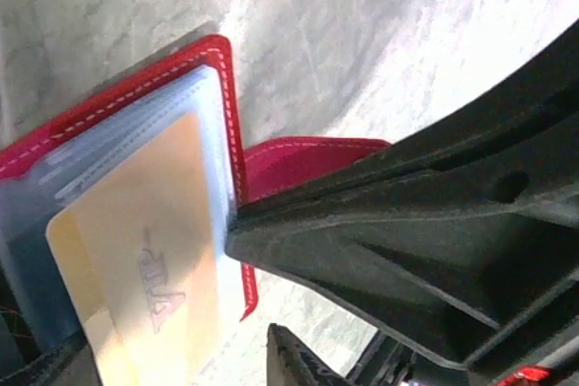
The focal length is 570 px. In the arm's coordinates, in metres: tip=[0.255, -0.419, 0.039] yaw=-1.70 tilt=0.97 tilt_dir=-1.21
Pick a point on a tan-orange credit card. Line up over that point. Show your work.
Tan-orange credit card: pixel (130, 236)
Where the gripper would land: (158, 321)
Error right in the image ≈ -0.008 m
Error up in the image ≈ 0.028 m
Image right, in the arm's axes = (cos(yaw), sin(yaw)) = (cos(-1.70), sin(-1.70)) = (-0.129, -0.992)
Image up, in the arm's axes = (-sin(yaw), cos(yaw)) = (0.992, -0.129)
Move = error right * image right + error up * image up = -0.008 * (-0.129, -0.992) + 0.028 * (0.992, -0.129) = (0.029, 0.004) m
Goal = tip + move = (0.255, -0.419) + (0.029, 0.004) = (0.284, -0.415) m
Length of the move = sqrt(0.029^2 + 0.004^2) = 0.029 m
Lined up already (within 0.02 m)? 0.029 >= 0.02, so no
